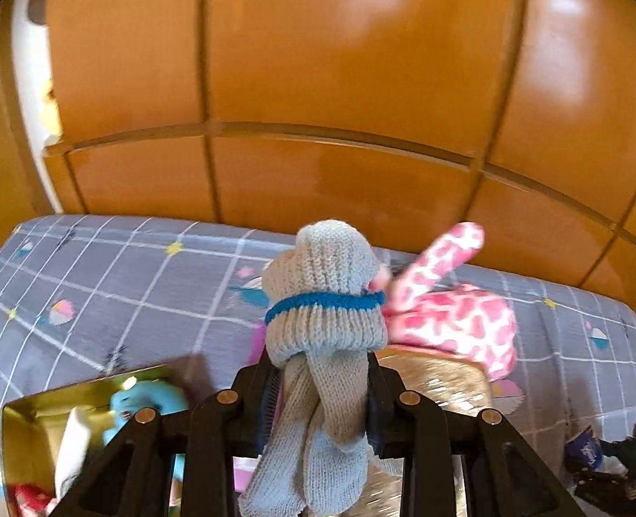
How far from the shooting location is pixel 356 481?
72 mm

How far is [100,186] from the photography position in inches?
16.32

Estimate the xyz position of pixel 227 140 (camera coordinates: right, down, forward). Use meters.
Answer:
(-0.124, -0.164, 0.342)

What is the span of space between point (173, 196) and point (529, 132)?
550 mm

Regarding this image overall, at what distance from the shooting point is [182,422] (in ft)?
0.211

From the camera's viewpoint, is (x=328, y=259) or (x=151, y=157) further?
(x=151, y=157)

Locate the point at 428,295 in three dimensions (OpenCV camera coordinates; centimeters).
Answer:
(9.1, 3.0, 21.3)

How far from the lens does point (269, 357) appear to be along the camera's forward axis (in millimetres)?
92

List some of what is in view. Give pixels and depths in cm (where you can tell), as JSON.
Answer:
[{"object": "orange wooden panel wall", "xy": [319, 93], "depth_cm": 28.6}, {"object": "open gold box", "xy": [37, 417]}, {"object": "socks", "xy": [338, 393], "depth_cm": 8.0}, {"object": "blue soft toy", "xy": [144, 401], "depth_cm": 16.6}]

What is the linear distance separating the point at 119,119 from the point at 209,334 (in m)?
0.376

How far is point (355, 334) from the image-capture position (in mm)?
90

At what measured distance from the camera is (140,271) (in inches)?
13.19

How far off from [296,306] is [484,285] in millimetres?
375

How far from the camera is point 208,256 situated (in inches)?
14.16

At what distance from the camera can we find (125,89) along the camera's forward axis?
283mm

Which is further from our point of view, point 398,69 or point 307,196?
point 307,196

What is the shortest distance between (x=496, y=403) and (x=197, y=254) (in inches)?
16.87

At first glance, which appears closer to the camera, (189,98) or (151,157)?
(189,98)
